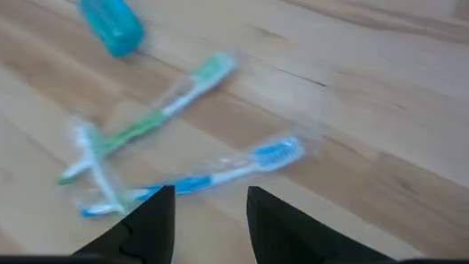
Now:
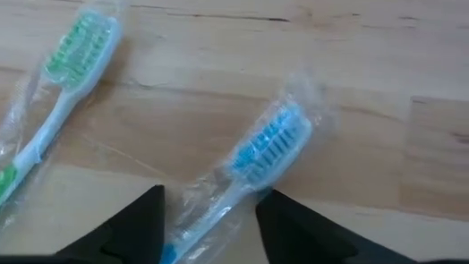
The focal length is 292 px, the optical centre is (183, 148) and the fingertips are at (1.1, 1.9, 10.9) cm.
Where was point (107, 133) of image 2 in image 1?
[209, 113]
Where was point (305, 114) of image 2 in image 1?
[300, 144]
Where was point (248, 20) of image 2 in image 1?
[304, 79]
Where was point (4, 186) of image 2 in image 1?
[155, 120]
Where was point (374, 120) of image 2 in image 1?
[353, 155]
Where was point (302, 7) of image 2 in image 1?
[335, 80]
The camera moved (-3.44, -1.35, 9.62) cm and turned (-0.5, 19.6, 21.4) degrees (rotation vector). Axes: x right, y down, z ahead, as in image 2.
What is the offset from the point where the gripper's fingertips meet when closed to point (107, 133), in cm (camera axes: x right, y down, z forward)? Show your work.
In image 1: (209, 113)
Lens distortion: small
Without the rotation = (209, 113) rotated by (0.5, -19.6, -21.4) degrees = (94, 121)
Shift in x = 94 − 107 = -13 px
Pixels from centre = 94 − 183 = -89 px
Depth = (focal length × move right − pixels from centre × move ahead) / shift = (292 × (-3.44) − (-89) × 9.62) / (-13) = (-1004.48 − (-856.18)) / (-13) = -148.3 / (-13) = 11.4 cm
Right of the camera = (x − centre x) × depth / focal length = (107 − 183) × 11.4 / 292 = -3.0 cm
Down from the camera = (y − centre y) × depth / focal length = (133 − 148) × 11.4 / 292 = -0.6 cm
From the fingertips = (right, down, depth) − fingertips = (-3.0, -0.6, 11.4) − (1.1, 1.9, 10.9) = (-4.1, -2.5, 0.5) cm
Would closing now pinch that exact spot? no
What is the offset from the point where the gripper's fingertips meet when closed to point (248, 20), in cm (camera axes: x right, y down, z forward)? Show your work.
In image 1: (304, 79)
Lens distortion: small
Without the rotation = (304, 79) rotated by (0.5, -19.6, -21.4) degrees = (169, 61)
Shift in x = 169 − 248 = -79 px
Pixels from centre = 169 − 183 = -14 px
Depth = (focal length × move right − pixels from centre × move ahead) / shift = (292 × (-3.44) − (-14) × 9.62) / (-79) = (-1004.48 − (-134.68)) / (-79) = -869.8 / (-79) = 11.0 cm
Right of the camera = (x − centre x) × depth / focal length = (248 − 183) × 11.0 / 292 = 2.4 cm
Down from the camera = (y − centre y) × depth / focal length = (20 − 148) × 11.0 / 292 = -4.8 cm
From the fingertips = (right, down, depth) − fingertips = (2.4, -4.8, 11.0) − (1.1, 1.9, 10.9) = (1.3, -6.7, 0.1) cm
Would closing now pinch that exact spot? no
